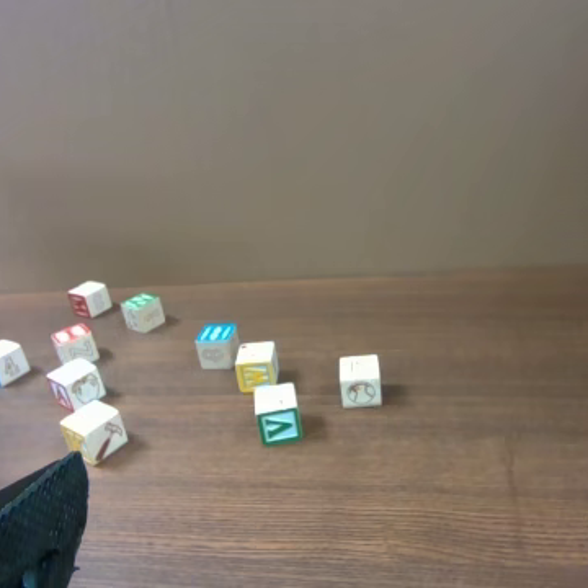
Which side edge, right or left, would the small wooden cube at pixel column 92, row 427 leave the frame through if it took the shortest horizontal path out?
1: right
2: left
2

Annotating this image, I draw a line starting at the gripper and ending at the green-faced cube at pixel column 276, row 414. Does it head right or left?
1: right
2: left
2

Between the green-faced cube at pixel column 276, row 414 and the small wooden cube at pixel column 92, row 427, which would min() with key set to pixel x return, the small wooden cube at pixel column 92, row 427 or the green-faced cube at pixel column 276, row 414?
1: the green-faced cube
2: the small wooden cube
2

